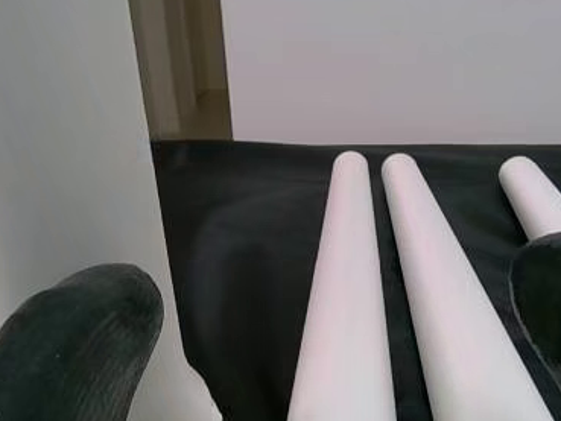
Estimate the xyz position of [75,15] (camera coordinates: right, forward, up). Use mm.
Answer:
(-33, 99, 31)

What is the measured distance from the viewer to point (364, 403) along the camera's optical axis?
0.17m

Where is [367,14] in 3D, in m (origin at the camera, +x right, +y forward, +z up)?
(0.077, 0.548, 0.173)

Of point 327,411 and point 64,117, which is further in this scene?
point 327,411

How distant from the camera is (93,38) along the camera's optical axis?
4.01 inches

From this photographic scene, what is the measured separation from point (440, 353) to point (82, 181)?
0.13m

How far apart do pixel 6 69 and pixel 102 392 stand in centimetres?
5.2

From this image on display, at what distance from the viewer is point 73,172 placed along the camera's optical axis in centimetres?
10.3

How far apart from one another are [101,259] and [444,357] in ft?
0.40

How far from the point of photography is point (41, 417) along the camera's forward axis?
0.06 m

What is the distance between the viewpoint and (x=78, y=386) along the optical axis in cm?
6.9

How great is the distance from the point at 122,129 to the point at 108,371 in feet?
0.16

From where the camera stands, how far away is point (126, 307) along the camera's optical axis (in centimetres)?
8.4

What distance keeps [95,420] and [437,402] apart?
0.14 m

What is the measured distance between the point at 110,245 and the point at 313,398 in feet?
0.29

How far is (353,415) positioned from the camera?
16.6 centimetres

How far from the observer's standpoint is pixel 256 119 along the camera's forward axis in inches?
23.74

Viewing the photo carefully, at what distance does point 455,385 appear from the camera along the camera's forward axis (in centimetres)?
17.8

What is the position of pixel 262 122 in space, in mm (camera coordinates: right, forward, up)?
(-17, 604, 86)

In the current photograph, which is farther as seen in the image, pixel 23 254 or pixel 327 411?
pixel 327 411
